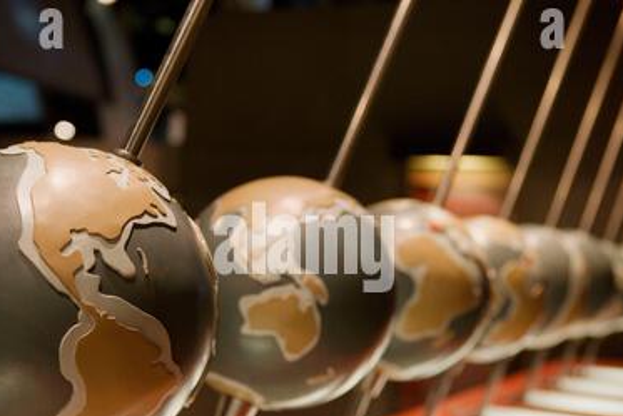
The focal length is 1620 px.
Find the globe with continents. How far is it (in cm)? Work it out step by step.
Position in the image: (296, 293)
Edges: (291, 177), (299, 406)
Apparent size = sqrt((299 - 291)^2 + (406 - 177)^2) = 229 px
Physical size ≈ 22.0 cm
Distance from the camera = focal length * physical size / apparent size = 1620 * 22.0 / 229 = 155.6 cm
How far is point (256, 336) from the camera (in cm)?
153.7
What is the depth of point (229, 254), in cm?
153.9
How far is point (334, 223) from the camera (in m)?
1.563
